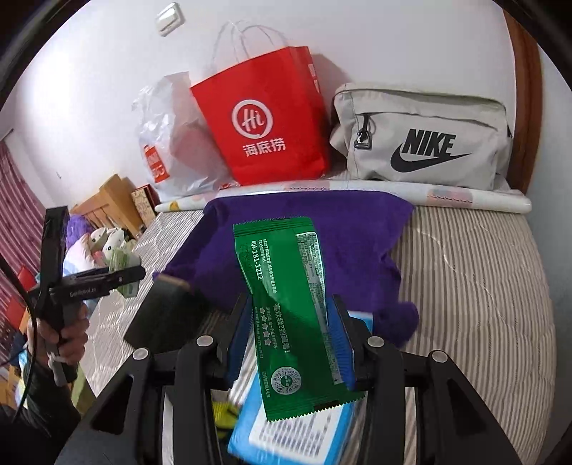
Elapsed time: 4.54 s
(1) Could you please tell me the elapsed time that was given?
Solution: 4.54 s
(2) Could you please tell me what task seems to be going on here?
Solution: A gripper seems to be picking up or moving a green packet above a cluttered striped surface.
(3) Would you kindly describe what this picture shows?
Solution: A black gripper holds a green packet over a striped surface with a purple cloth, a red shopping bag, a clear plastic bag and a pale Nike bag, while another gripper and a person's hand appear at the left.
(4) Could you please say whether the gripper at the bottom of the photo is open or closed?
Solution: It is partly closed, with its fingers around a green packet.
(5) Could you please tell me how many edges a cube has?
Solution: 12 edges
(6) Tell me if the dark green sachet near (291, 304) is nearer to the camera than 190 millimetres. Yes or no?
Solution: Yes.
